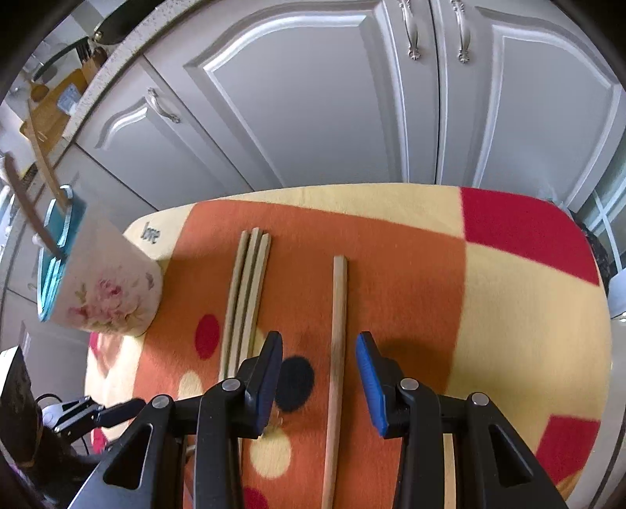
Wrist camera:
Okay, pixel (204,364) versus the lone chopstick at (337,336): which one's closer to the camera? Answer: lone chopstick at (337,336)
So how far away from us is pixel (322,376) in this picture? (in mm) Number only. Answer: 134
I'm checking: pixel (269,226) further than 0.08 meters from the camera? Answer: yep
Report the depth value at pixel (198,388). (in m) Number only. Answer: 0.156
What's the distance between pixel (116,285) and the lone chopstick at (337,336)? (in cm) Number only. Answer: 18.3
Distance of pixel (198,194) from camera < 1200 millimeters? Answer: yep
